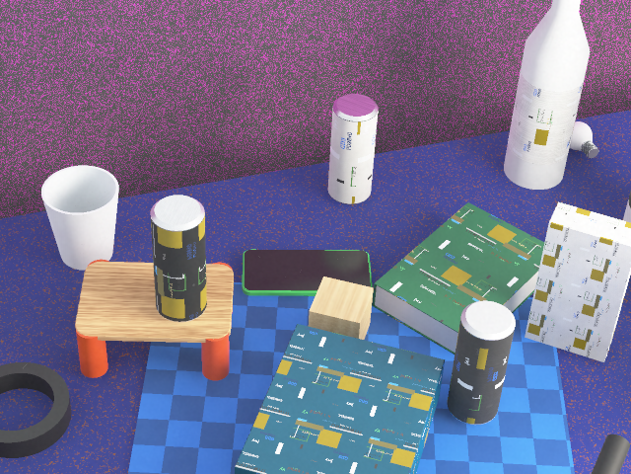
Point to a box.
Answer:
(581, 281)

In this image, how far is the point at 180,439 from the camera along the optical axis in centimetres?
130.3

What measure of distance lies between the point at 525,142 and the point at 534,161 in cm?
2.8

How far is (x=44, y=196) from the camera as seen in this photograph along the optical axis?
4.711ft

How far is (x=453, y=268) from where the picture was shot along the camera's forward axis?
145.5 centimetres

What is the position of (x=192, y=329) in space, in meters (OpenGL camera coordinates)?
(-0.126, -0.095, -1.333)

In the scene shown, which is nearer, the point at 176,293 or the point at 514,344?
the point at 176,293

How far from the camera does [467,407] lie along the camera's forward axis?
4.304 feet

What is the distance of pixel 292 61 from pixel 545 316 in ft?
1.736

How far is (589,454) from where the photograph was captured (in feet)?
4.307

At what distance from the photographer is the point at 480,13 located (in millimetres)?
1761

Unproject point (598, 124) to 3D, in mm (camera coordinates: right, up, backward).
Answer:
(378, 149, -1729)

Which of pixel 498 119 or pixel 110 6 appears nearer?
pixel 110 6

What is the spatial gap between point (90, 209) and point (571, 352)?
57.0cm

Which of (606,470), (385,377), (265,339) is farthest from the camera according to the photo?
(265,339)

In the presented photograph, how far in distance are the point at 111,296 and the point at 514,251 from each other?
458 millimetres

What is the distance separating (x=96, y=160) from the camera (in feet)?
5.644

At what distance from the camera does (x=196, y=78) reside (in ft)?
5.526
